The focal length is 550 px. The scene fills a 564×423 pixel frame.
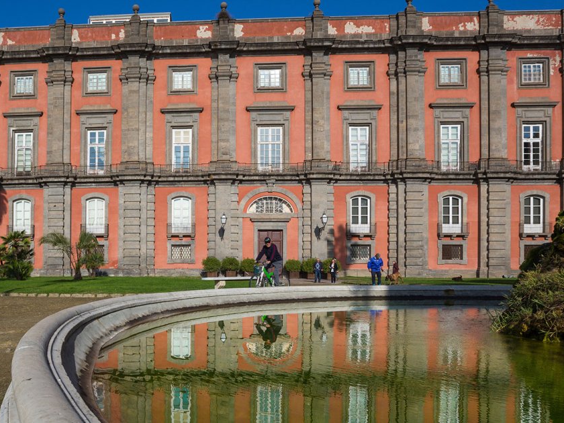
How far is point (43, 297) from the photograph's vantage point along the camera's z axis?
51.4ft

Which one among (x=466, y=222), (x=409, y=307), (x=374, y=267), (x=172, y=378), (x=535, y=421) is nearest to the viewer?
(x=535, y=421)

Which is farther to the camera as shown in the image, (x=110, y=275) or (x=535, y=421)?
(x=110, y=275)

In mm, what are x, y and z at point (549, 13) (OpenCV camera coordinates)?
(14300, -10567, 29244)

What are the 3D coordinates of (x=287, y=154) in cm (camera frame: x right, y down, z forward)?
(28, -312, 2998)

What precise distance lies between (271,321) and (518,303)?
441 cm

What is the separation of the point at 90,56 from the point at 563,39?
2551 centimetres

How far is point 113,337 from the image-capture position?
27.7ft

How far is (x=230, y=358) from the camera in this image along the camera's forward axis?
696cm

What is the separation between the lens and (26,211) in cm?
3123

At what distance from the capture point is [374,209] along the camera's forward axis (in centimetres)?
2939

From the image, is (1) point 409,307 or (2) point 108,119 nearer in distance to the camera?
(1) point 409,307

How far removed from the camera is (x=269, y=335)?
879cm

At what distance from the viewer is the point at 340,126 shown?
29.8 meters

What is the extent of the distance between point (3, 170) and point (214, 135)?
12.3 metres

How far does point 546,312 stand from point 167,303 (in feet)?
22.9

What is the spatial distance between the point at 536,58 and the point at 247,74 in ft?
51.1

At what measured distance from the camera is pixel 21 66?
31505mm

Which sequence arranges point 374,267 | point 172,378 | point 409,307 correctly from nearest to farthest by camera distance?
point 172,378 → point 409,307 → point 374,267

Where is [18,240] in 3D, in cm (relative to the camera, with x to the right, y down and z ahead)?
(-1236, 134, 2608)

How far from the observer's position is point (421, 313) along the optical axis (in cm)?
1162

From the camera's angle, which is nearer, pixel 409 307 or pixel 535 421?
pixel 535 421

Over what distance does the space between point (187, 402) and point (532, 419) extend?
3.01 metres
